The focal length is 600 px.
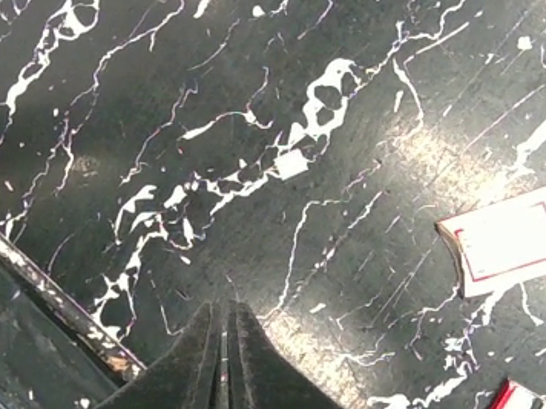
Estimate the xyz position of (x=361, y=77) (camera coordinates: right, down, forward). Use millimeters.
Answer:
(45, -66, 321)

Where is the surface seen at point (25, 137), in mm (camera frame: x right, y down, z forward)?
(-151, -41, 360)

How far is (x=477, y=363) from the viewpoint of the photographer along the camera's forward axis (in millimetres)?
300

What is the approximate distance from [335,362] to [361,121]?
0.414 feet

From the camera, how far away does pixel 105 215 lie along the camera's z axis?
34.6cm

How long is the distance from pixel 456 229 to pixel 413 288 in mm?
37

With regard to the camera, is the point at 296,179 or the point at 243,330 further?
the point at 296,179

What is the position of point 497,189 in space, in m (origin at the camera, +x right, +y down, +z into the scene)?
(0.110, -0.007, 0.304)

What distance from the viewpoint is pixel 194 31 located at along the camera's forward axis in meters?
0.342

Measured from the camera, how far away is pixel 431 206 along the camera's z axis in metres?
0.309

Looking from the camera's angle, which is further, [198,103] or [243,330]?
[198,103]

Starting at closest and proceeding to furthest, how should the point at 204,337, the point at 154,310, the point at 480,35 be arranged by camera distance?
the point at 204,337 → the point at 480,35 → the point at 154,310

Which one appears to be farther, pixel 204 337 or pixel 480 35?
pixel 480 35

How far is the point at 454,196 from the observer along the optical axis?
0.307 metres

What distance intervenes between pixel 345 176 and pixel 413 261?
55mm

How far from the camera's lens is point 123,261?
342 millimetres

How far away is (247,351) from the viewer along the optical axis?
0.354 ft

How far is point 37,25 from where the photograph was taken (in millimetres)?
363

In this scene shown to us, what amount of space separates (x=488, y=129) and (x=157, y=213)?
0.180m

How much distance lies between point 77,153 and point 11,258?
0.078 metres

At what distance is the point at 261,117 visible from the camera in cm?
33.0

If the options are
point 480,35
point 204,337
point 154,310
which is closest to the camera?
point 204,337

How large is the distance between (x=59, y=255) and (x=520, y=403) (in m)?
0.261
